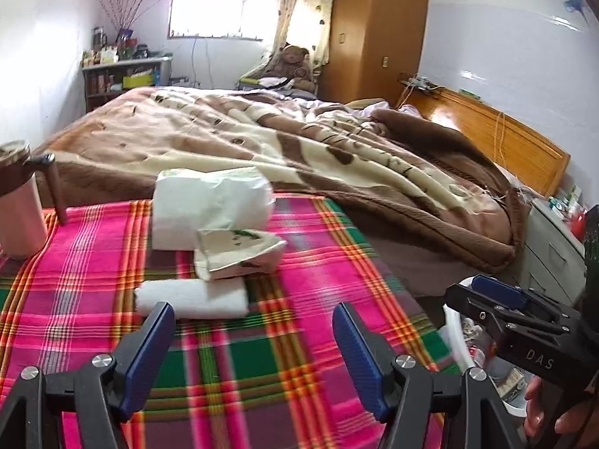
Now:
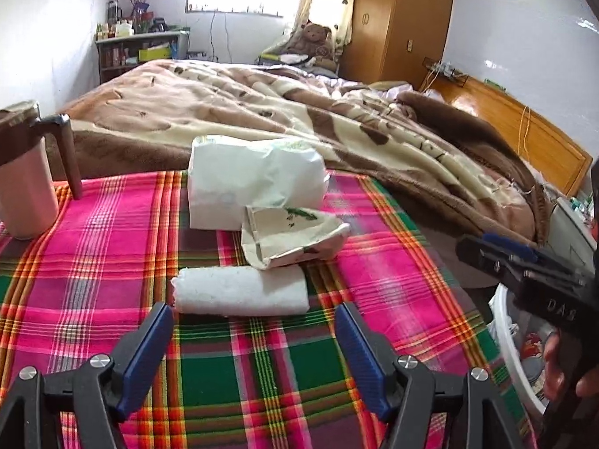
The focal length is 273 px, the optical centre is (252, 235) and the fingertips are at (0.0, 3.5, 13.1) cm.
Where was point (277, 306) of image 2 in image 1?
[219, 311]
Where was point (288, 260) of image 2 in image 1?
[229, 273]
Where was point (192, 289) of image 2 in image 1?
[151, 297]
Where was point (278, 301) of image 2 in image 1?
[220, 307]
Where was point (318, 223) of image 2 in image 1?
[261, 241]
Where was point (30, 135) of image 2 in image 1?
[23, 172]
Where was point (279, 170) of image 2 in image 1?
[227, 198]
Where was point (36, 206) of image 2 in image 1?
[28, 231]
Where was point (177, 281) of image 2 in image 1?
[140, 291]
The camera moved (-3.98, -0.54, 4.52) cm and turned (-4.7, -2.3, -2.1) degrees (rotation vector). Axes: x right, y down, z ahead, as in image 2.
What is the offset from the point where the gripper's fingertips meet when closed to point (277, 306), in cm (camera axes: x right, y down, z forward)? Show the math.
Same point in image 1: (219, 311)
Lens distortion: small
Corrected for the turn = (219, 311) rotated by (4.7, 2.3, 2.1) degrees = (228, 286)
Shift in x = 228 − 277 = -49 px
Pixels from centre = 228 − 252 = -24 px
Depth = (focal length × move right − pixels from centre × move ahead) ÷ shift = (273 × (-3.98) − (-24) × 4.52) ÷ (-49) = (-1086.54 − (-108.48)) ÷ (-49) = -978.06 ÷ (-49) = 20.0 cm
Right of the camera = (x − centre x) × depth ÷ focal length = (277 − 252) × 20.0 ÷ 273 = 1.8 cm
Down from the camera = (y − centre y) × depth ÷ focal length = (306 − 235) × 20.0 ÷ 273 = 5.2 cm
Offset = (right, down, depth) − fingertips = (1.8, 5.2, 20.0) − (0.0, 3.5, 13.1) = (1.8, 1.7, 6.9) cm
If I closed now, would that point be between the fingertips? no
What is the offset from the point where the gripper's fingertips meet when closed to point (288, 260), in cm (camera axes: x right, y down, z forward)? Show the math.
Same point in image 1: (229, 273)
Lens distortion: small
Corrected for the turn = (229, 273) rotated by (4.7, 2.3, 2.1) degrees = (239, 250)
Shift in x = 239 − 288 = -49 px
Pixels from centre = 239 − 252 = -13 px
Depth = (focal length × move right − pixels from centre × move ahead) ÷ shift = (273 × (-3.98) − (-13) × 4.52) ÷ (-49) = (-1086.54 − (-58.76)) ÷ (-49) = -1027.78 ÷ (-49) = 21.0 cm
Right of the camera = (x − centre x) × depth ÷ focal length = (288 − 252) × 21.0 ÷ 273 = 2.8 cm
Down from the camera = (y − centre y) × depth ÷ focal length = (260 − 235) × 21.0 ÷ 273 = 1.9 cm
Offset = (right, down, depth) − fingertips = (2.8, 1.9, 21.0) − (0.0, 3.5, 13.1) = (2.8, -1.6, 7.9) cm
If I closed now, would that point be between the fingertips? no
